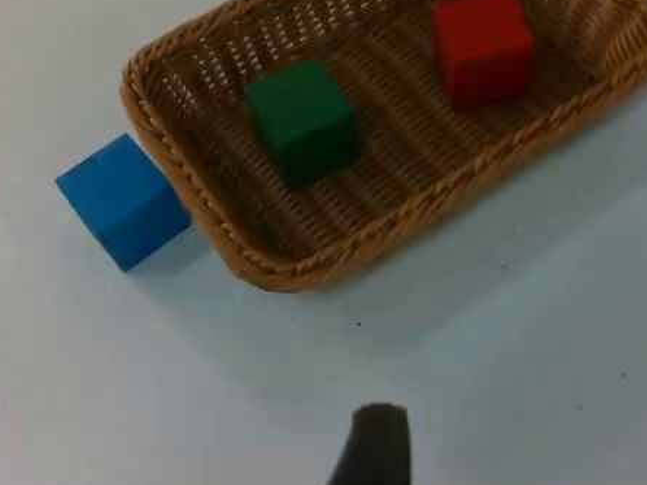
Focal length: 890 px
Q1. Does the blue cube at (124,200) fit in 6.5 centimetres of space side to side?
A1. Yep.

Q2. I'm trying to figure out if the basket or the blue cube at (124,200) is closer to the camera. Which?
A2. blue cube

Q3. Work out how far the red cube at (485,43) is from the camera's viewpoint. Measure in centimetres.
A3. 52.1

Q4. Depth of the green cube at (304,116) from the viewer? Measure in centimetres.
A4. 50.4

